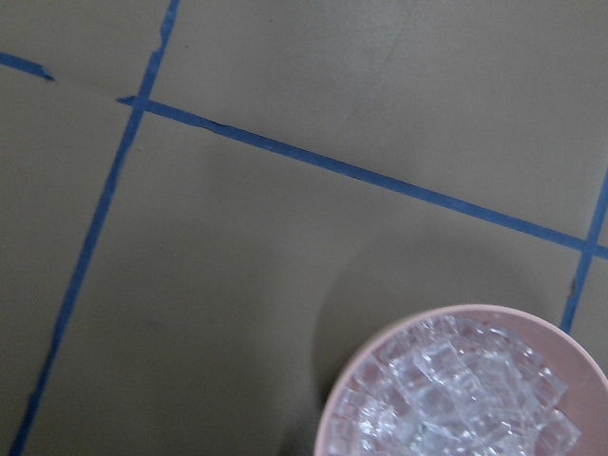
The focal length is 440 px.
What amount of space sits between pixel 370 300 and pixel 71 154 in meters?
0.277

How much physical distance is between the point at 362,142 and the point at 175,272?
0.629 ft

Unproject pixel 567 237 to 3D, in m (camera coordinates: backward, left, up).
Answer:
(-0.380, -0.227, -0.009)

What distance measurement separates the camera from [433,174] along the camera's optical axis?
0.376 m

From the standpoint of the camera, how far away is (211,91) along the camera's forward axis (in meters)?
0.370

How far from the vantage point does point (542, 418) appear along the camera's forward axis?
31.9 cm

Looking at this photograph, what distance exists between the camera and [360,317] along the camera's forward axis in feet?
1.214

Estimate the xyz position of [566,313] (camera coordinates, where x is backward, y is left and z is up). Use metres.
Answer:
(-0.379, -0.226, -0.076)

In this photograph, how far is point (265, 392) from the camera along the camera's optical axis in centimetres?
36.5

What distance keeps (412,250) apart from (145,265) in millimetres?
224

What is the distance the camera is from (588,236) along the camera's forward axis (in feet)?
1.250

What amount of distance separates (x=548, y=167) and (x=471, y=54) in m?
0.119

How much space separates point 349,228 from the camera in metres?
0.372

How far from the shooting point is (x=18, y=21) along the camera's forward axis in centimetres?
36.4

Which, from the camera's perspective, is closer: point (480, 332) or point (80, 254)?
point (480, 332)

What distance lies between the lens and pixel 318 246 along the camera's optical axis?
0.370 m

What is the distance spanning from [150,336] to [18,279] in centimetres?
11.7

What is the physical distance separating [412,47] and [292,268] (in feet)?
0.710

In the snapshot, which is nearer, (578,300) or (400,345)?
(400,345)

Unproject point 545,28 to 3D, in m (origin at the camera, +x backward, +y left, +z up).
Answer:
(-0.383, -0.211, 0.174)

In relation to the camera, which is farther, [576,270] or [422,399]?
[576,270]
